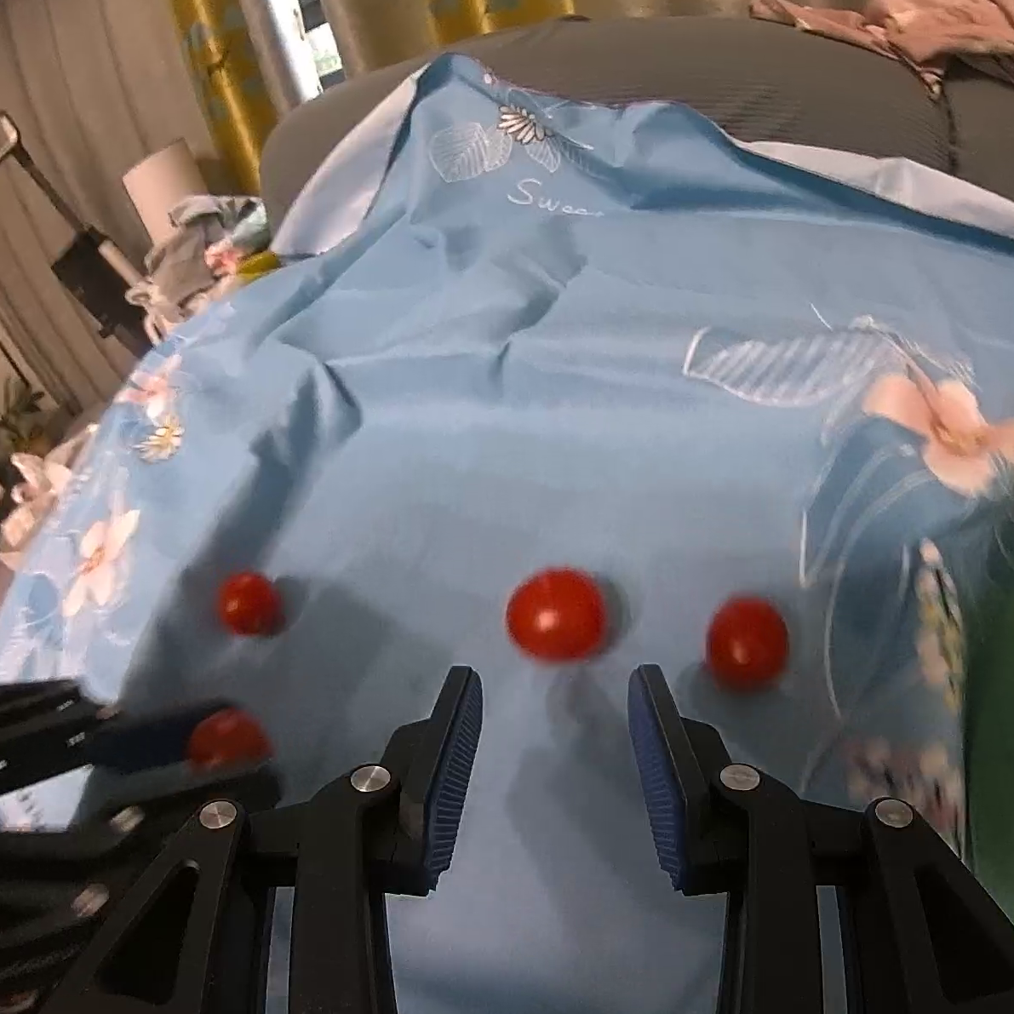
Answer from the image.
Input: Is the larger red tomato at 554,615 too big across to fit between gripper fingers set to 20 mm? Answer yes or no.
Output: yes
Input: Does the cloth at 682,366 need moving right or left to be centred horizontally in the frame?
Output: left
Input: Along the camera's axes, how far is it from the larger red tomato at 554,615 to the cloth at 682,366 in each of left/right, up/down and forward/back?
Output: 53 mm right, 97 mm up and 54 mm forward
